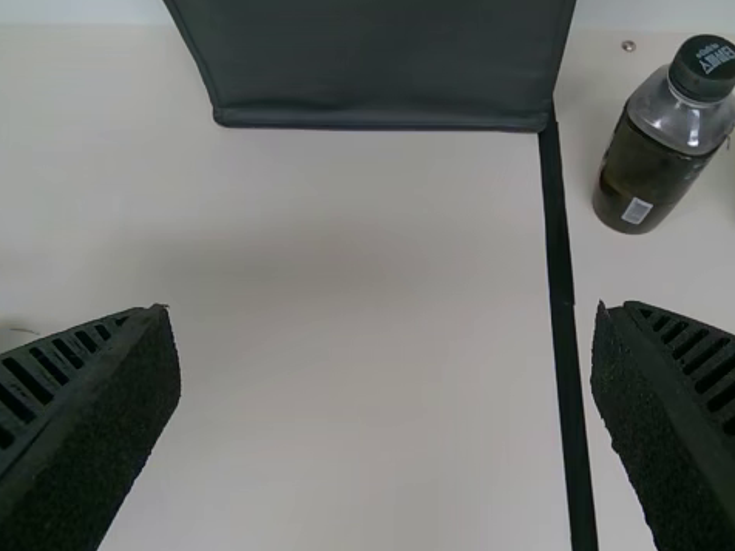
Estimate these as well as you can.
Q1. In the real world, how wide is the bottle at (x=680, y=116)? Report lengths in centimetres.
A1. 6.7 centimetres.

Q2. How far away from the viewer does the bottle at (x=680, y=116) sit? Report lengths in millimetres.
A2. 383 millimetres.

